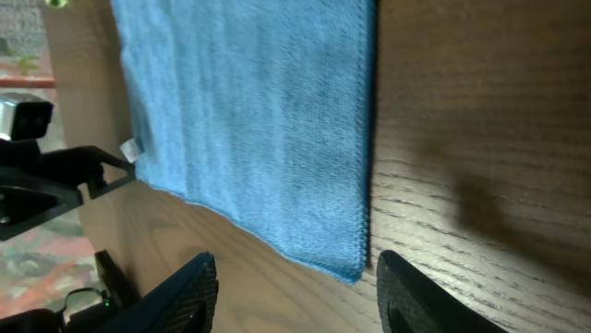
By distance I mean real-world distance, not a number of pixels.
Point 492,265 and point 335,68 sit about 9 cm from each other.
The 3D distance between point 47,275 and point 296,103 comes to 141 cm.
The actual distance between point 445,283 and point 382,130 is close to 6 cm.
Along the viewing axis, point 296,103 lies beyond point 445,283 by 4 cm.
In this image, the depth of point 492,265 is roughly 9 cm.
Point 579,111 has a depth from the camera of 7 cm.
